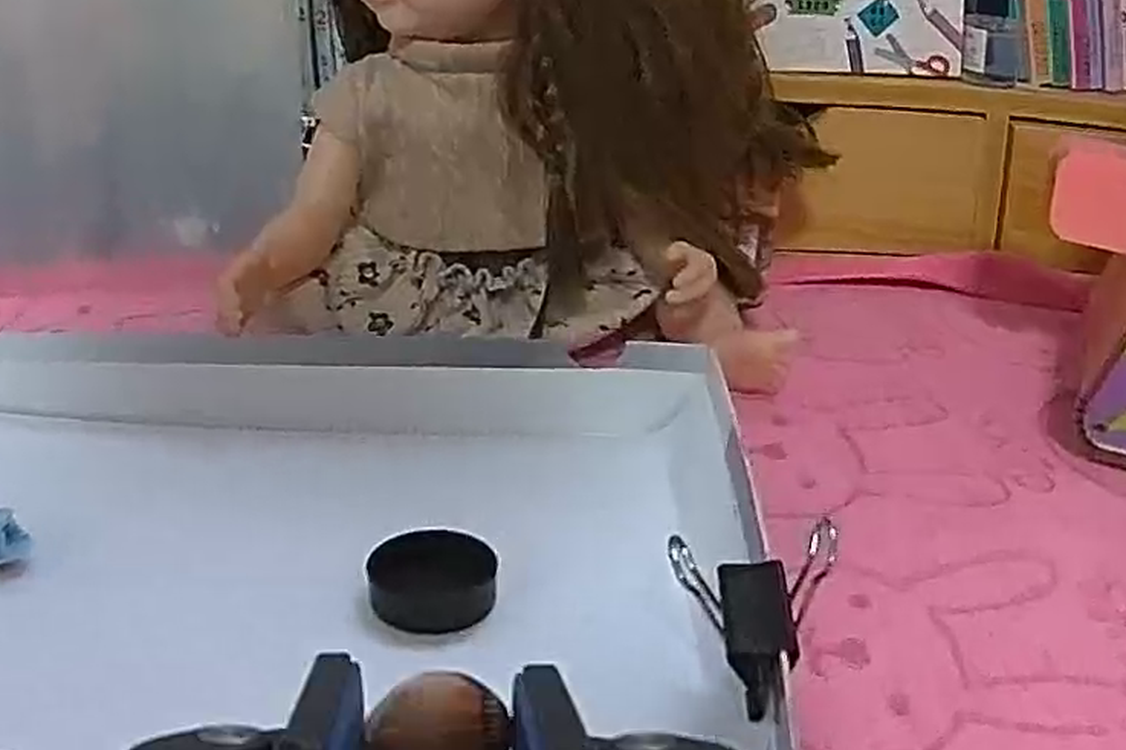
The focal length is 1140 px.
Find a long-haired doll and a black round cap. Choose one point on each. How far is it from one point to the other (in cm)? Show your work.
Long-haired doll: at (511, 98), depth ≈ 40.3 cm
Black round cap: at (430, 579), depth ≈ 28.7 cm
Difference across the image ≈ 15.9 cm
Depth difference = 40.3 - 28.7 = 11.6 cm
Total distance = √(difference across the image² + depth difference²) = √(15.9² + 11.6²) = 19.7 cm
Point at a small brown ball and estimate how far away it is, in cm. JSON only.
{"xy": [437, 740], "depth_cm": 13.1}
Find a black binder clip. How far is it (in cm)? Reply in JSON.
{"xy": [758, 610], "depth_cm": 23.7}
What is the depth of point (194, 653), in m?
0.280
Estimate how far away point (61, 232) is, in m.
0.526
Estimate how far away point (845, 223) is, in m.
0.499
